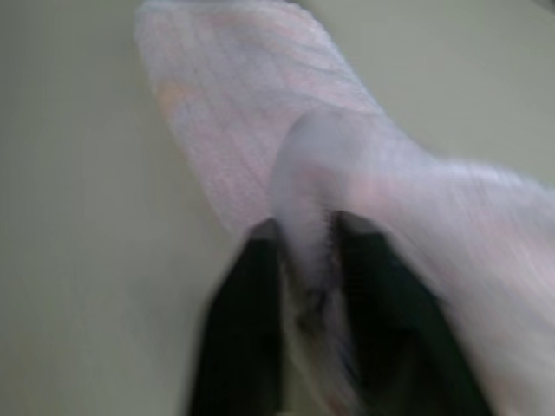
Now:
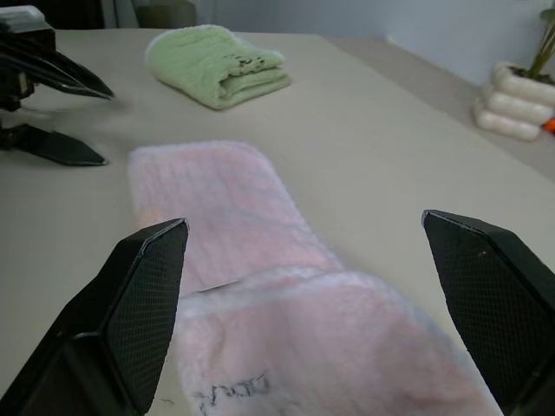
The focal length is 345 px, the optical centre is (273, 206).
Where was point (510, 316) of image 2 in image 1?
on the gripper
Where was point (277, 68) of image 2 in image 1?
out of view
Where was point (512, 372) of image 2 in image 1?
on the gripper
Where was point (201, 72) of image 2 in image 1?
out of view
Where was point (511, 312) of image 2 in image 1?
on the gripper
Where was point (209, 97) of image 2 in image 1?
out of view
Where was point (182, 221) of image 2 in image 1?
on the gripper
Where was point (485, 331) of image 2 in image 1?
on the gripper
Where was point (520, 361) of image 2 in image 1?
on the gripper
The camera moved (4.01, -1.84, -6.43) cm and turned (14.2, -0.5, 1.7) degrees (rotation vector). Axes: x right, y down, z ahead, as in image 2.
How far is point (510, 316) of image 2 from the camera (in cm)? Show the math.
Same point in image 1: it moves with the camera, so can't triangulate
Depth by eye: about 6.5 cm
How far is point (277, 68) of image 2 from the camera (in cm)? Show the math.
Same point in image 1: out of view, so can't triangulate
Depth by eye: about 46.7 cm
